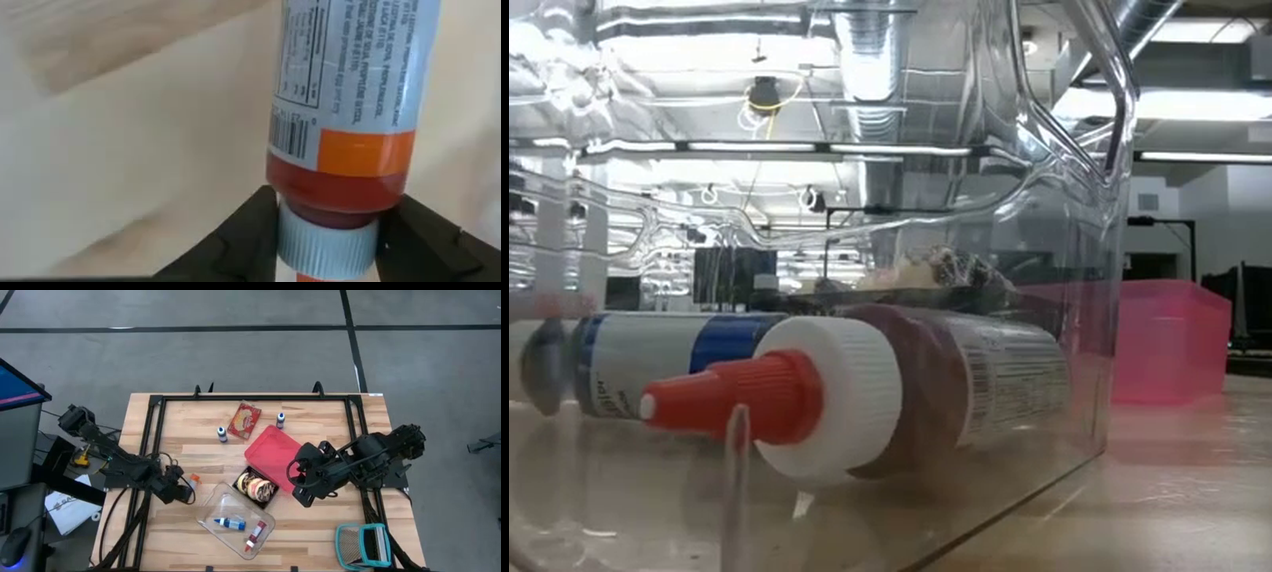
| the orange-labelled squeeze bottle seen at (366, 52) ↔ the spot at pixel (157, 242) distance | 9.7 cm |
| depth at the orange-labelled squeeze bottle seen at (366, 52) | 7.5 cm |
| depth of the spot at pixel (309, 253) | 8.9 cm |
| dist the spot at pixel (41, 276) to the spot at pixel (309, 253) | 9.1 cm |
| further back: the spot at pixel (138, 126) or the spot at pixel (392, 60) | the spot at pixel (138, 126) |
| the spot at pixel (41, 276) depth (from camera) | 12.8 cm |
